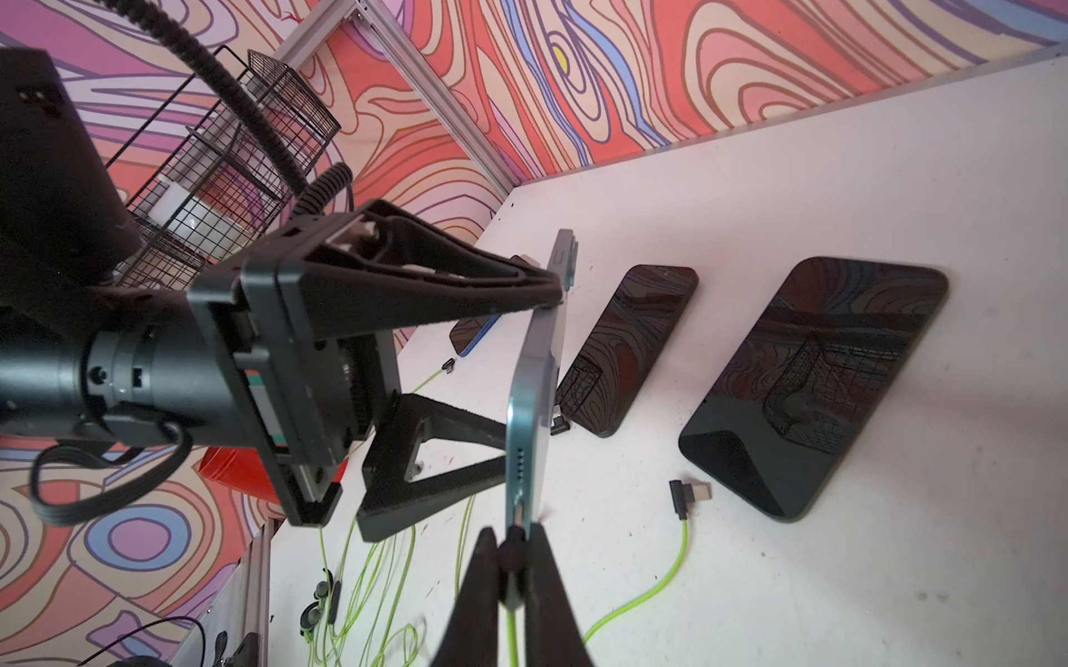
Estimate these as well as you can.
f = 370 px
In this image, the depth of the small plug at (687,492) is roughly 222 mm.
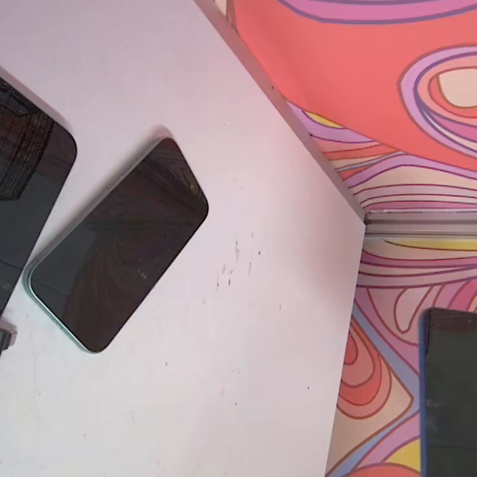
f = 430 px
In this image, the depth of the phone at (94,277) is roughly 282 mm.
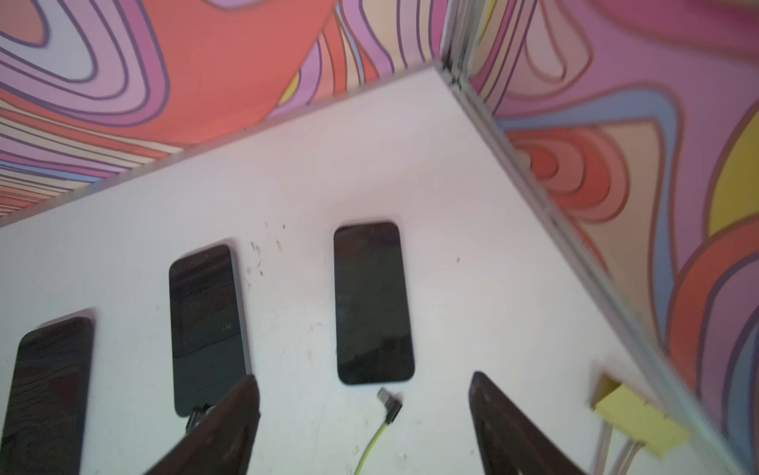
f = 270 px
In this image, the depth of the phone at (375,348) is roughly 250 mm.
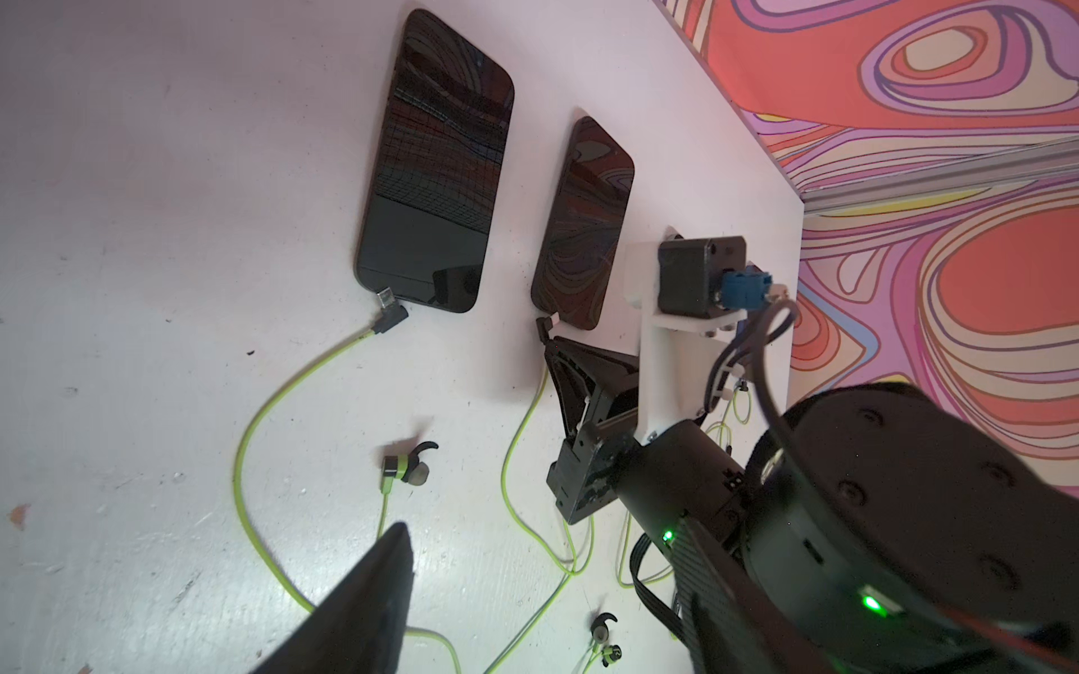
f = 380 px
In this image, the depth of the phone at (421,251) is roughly 211 mm.
